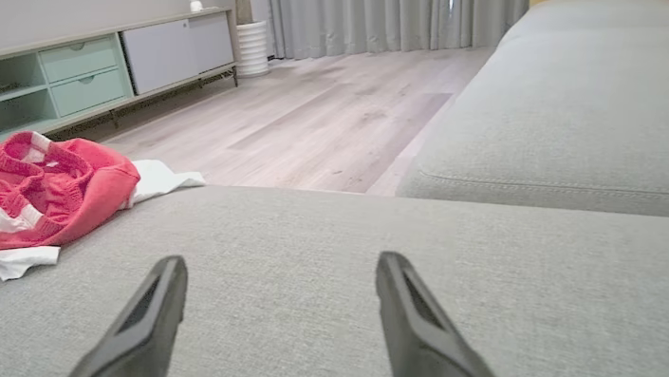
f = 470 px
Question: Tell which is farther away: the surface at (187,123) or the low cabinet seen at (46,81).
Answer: surface at (187,123)

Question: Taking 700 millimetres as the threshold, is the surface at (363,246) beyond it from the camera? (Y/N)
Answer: N

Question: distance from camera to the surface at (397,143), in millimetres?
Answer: 1768

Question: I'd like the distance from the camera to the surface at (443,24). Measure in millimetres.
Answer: 3603

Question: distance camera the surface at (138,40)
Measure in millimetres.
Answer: 2339

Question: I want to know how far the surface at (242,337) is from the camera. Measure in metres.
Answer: 0.267

